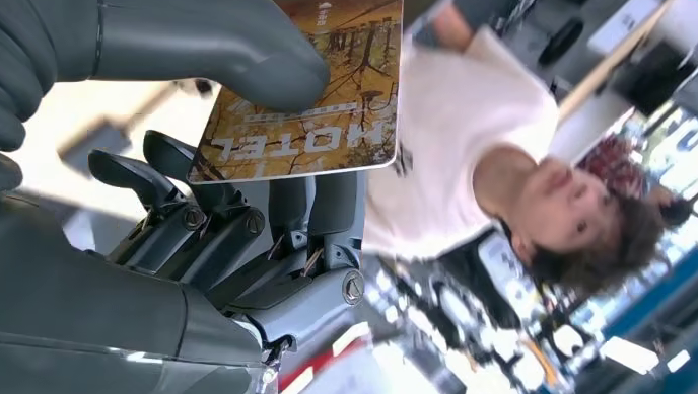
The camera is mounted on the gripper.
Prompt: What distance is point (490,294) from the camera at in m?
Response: About 1.97 m.

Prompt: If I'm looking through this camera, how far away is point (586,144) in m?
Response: I'd estimate 2.80 m.

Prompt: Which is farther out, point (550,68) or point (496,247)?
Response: Point (550,68) is farther.

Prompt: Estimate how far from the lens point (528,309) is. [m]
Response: Point (528,309) sits about 1.89 m away.

